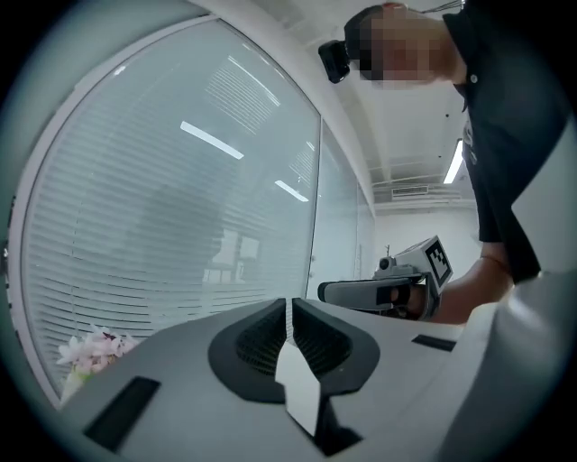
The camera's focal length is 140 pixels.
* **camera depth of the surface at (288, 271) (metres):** 0.65
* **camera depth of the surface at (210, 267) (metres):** 0.38
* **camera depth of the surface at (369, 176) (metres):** 2.68
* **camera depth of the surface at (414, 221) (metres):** 2.65
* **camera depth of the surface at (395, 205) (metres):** 2.86
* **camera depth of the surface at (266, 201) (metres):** 0.54
